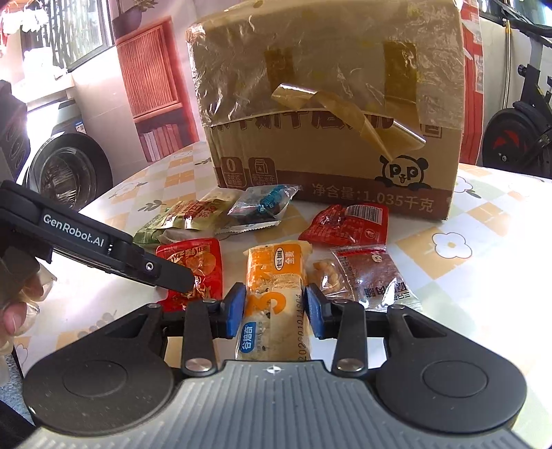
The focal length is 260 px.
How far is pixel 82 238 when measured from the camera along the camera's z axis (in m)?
0.097

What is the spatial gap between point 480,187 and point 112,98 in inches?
53.60

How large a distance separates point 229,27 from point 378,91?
16.2 cm

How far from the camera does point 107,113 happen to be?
97.1 cm

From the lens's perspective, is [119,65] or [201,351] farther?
[119,65]

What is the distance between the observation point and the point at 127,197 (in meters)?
0.408

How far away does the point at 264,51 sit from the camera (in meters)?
0.205

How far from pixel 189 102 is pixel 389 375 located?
79.1 centimetres

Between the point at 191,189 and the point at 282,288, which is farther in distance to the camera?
the point at 191,189

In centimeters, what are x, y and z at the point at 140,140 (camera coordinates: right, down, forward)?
(-43.8, -29.0, 72.8)

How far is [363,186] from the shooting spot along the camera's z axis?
0.802 feet

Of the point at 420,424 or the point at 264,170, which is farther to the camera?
the point at 264,170

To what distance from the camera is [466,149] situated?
2.426ft

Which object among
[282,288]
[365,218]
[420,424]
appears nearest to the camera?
[420,424]

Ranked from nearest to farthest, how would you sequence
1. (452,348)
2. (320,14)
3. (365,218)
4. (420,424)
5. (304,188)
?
1. (420,424)
2. (452,348)
3. (320,14)
4. (365,218)
5. (304,188)

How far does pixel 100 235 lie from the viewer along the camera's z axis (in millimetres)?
105

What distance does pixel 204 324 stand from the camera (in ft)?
0.251

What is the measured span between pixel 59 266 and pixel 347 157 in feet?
1.285

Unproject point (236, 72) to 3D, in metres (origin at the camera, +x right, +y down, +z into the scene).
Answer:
(-0.040, -0.163, 0.233)

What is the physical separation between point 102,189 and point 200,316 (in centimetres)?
123.7

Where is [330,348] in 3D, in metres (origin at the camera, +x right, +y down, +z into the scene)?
(0.034, 0.073, 0.142)

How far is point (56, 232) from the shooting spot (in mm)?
86

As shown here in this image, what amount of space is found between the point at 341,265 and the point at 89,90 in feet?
4.549
